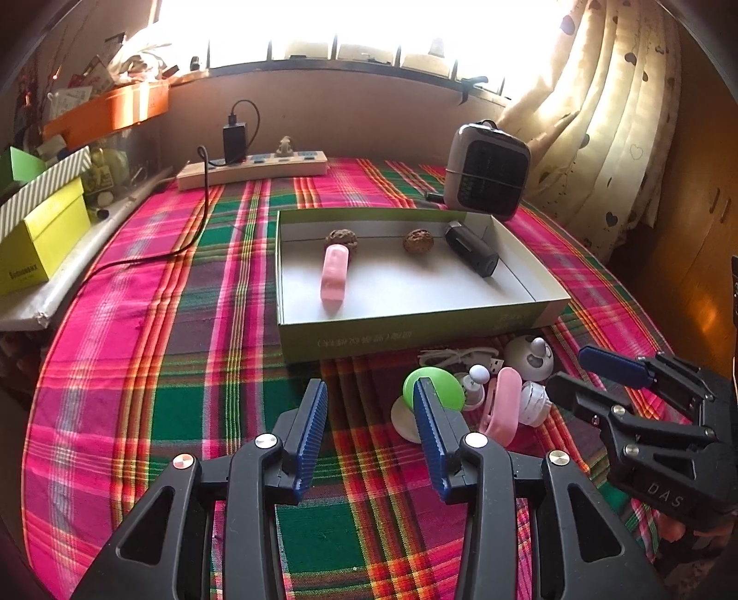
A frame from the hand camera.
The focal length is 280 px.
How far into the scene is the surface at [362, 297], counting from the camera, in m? roughly 0.222 m
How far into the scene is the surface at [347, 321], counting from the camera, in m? roughly 0.154 m
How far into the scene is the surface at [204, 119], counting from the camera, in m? roughly 0.427 m
